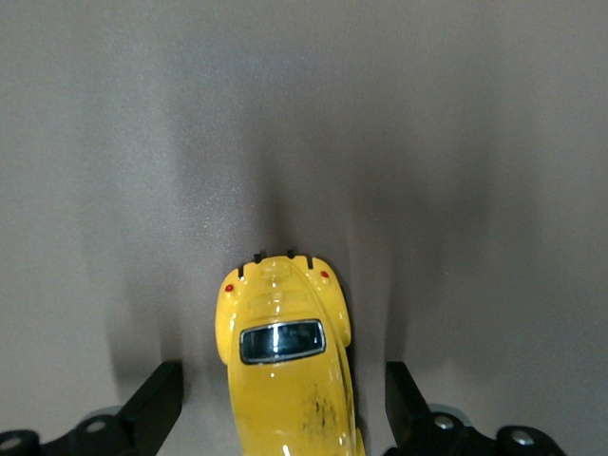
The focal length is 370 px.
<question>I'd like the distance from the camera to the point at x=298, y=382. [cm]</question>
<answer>11 centimetres.</answer>
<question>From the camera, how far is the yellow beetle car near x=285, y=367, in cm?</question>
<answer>11 centimetres.</answer>
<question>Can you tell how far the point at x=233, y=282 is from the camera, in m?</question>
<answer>0.12 metres.</answer>
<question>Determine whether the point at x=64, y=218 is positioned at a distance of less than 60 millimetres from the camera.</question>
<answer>No.</answer>
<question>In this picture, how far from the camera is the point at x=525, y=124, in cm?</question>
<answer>13 centimetres.</answer>
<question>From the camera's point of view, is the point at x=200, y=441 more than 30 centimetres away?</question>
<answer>No.</answer>
